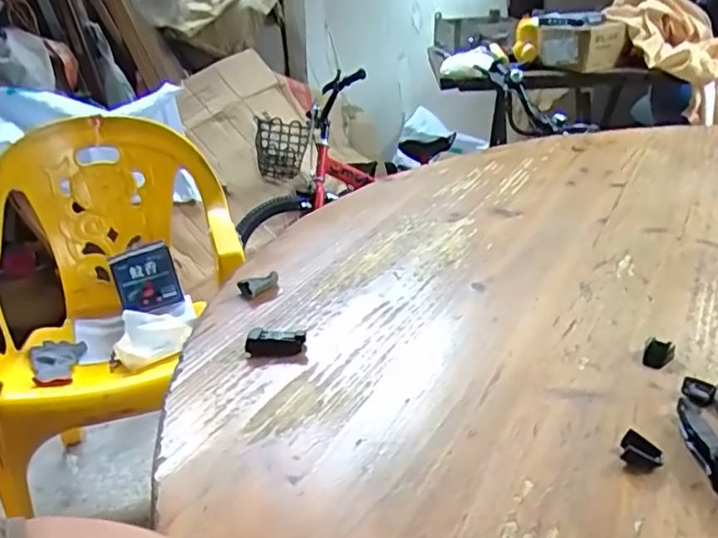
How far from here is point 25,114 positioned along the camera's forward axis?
8.008 feet

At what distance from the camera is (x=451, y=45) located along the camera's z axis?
105.00 inches

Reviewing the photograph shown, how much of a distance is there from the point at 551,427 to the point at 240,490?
19.5 centimetres

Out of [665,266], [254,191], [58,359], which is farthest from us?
[254,191]

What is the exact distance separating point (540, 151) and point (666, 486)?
2.299 ft

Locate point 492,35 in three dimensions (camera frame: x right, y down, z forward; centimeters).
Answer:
(52.7, -92.4, 250.5)

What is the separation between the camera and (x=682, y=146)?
95.7cm

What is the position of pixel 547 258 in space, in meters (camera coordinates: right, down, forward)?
(0.185, -0.010, 0.624)

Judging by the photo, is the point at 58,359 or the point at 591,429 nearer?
the point at 591,429

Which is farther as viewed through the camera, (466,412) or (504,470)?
(466,412)

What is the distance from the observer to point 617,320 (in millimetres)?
514

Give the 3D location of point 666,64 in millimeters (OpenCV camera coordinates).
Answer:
(1027, -685, 2123)

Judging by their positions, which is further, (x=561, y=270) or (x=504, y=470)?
(x=561, y=270)

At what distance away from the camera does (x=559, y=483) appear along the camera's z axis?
1.180ft

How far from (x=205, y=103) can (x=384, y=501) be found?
8.639 ft

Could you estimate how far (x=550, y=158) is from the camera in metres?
0.937

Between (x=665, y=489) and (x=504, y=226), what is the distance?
1.298ft

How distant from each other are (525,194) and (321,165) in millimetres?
1646

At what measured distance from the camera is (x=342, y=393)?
17.68 inches

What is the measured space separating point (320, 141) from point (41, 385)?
4.982ft

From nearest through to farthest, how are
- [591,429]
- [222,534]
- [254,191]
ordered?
[222,534] → [591,429] → [254,191]

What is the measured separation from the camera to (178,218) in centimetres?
247.0

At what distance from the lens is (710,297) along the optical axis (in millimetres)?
531
